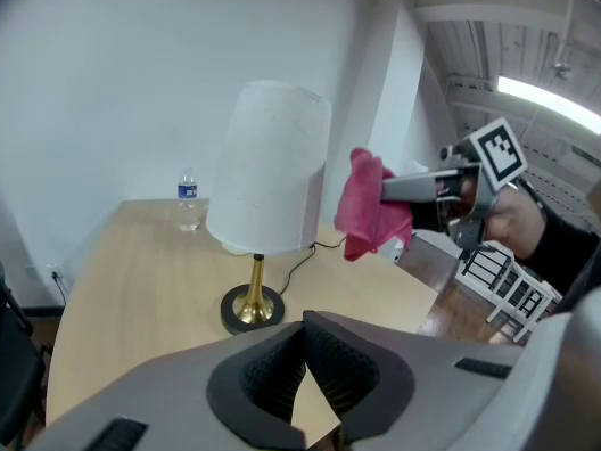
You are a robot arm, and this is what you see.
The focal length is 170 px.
Planning a pinch grasp on the white shade seen at 268,167: how wide is it (cm)? Tell me briefly.
=> About 11.3cm, judging by the image.
In this picture, how far from the camera is the white shade seen at 268,167 (cm)? Tell me briefly.
=> The camera is 15.8cm from the white shade seen at 268,167.
What depth would a depth sensor at the camera report for the pink cloth seen at 365,205 (cm)? Tell me briefly.
=> 16.9cm, roughly.
Let me check the distance from the pink cloth seen at 365,205 to the white shade seen at 268,167. Use cm. Tell me briefly.
=> ~10.5cm
